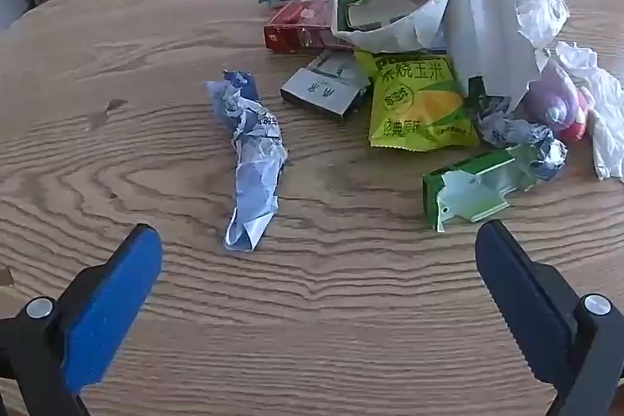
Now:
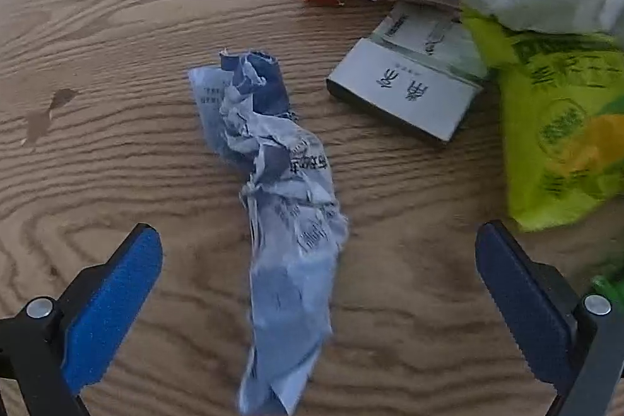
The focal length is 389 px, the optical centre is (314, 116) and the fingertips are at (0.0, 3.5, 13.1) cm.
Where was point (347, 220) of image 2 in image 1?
[286, 150]
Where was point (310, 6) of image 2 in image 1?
[274, 53]
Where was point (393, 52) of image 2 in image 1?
[318, 74]
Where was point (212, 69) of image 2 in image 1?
[218, 82]
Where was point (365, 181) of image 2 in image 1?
[300, 140]
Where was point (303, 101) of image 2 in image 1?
[268, 103]
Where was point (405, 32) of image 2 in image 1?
[327, 64]
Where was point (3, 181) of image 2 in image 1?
[70, 152]
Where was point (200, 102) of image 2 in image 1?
[212, 98]
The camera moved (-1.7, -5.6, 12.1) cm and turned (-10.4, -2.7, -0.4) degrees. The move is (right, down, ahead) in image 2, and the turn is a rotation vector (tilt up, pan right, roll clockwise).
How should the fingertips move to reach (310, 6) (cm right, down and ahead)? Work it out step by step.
Match in image 1: (274, 53)
Lens distortion: too large to triangulate
Estimated depth: about 20.1 cm
Right of the camera = (x - centre x) * depth / focal length = (310 - 314) * 20.1 / 389 = -0.2 cm
Down from the camera = (y - centre y) * depth / focal length = (6 - 116) * 20.1 / 389 = -5.7 cm
From the fingertips = (right, down, depth) - fingertips = (-0.2, -5.7, 20.1) - (0.0, 3.5, 13.1) = (-0.2, -9.2, 7.0) cm
Between the fingers? no
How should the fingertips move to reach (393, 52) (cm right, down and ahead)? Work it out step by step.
Match in image 1: (318, 74)
Lens distortion: small
Corrected for the turn = (318, 74) rotated by (10.4, 2.7, 0.4) degrees = (337, 0)
Shift in x = 337 - 393 = -56 px
Pixels from centre = 337 - 314 = 23 px
Depth = (focal length * move right - pixels from centre * move ahead) / shift = (389 * (-1.7) - 23 * 12.1) / (-56) = (-661.3 - 278.3) / (-56) = -939.6 / (-56) = 16.8 cm
Right of the camera = (x - centre x) * depth / focal length = (393 - 314) * 16.8 / 389 = 3.4 cm
Down from the camera = (y - centre y) * depth / focal length = (52 - 116) * 16.8 / 389 = -2.8 cm
From the fingertips = (right, down, depth) - fingertips = (3.4, -2.8, 16.8) - (0.0, 3.5, 13.1) = (3.4, -6.3, 3.7) cm
Between the fingers? no
